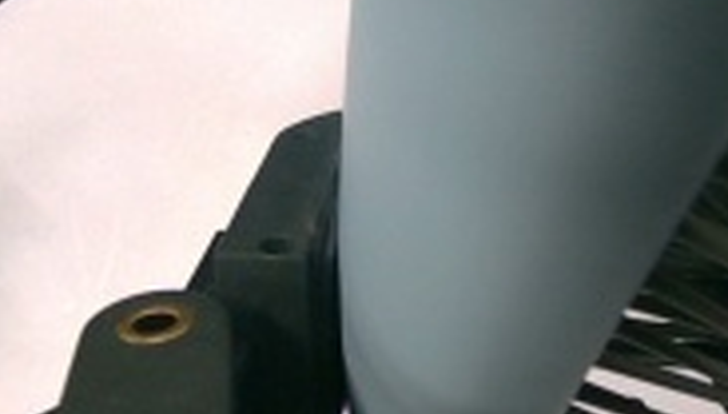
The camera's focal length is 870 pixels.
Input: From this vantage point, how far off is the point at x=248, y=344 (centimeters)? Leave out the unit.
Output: 7.9
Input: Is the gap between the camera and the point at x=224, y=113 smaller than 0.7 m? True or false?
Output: True.
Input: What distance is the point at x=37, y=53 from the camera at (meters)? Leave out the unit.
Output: 0.472
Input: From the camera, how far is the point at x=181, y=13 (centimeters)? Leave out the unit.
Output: 45.2
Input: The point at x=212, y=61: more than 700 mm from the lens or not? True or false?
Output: False.
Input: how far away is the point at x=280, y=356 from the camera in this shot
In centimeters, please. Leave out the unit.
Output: 7.9
